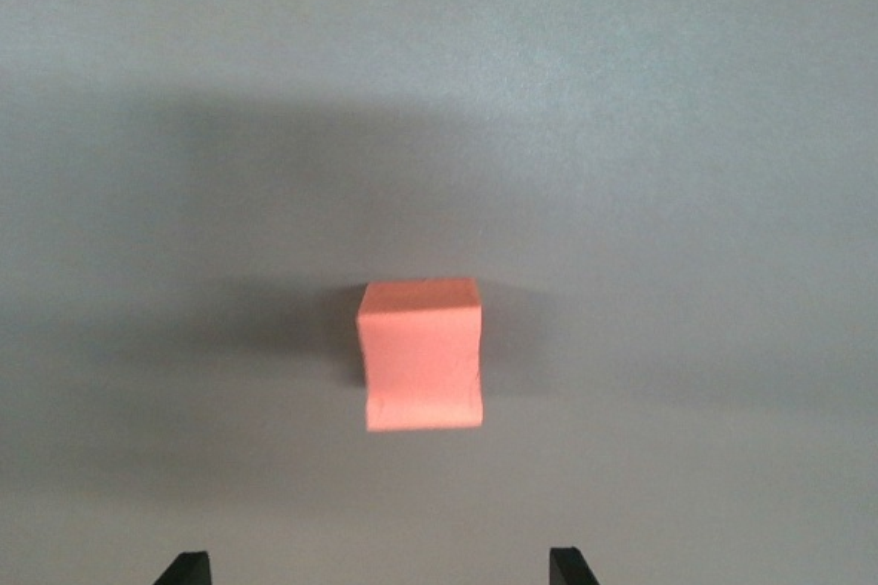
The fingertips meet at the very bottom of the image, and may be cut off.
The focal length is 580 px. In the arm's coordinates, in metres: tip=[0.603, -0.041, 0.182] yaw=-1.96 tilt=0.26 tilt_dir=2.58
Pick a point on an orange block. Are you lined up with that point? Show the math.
Orange block: at (419, 357)
Going straight down, the gripper lands at: (406, 374)
Gap right in the image: about 0.007 m
Gap up in the image: about 0.009 m
Image right, in the arm's axes = (cos(yaw), sin(yaw)) = (cos(-1.96), sin(-1.96)) = (-0.379, -0.925)
Image up, in the arm's axes = (-sin(yaw), cos(yaw)) = (0.925, -0.379)
Move = gap right * image right + gap up * image up = 0.007 * (-0.379, -0.925) + 0.009 * (0.925, -0.379) = (0.006, -0.010) m
New position = tip + move = (0.603, -0.041) + (0.006, -0.010) = (0.609, -0.051) m
Length of the move = sqrt(0.006^2 + (-0.010)^2) = 0.012 m
Lined up (within 0.02 m)? 0.012 < 0.02, so yes
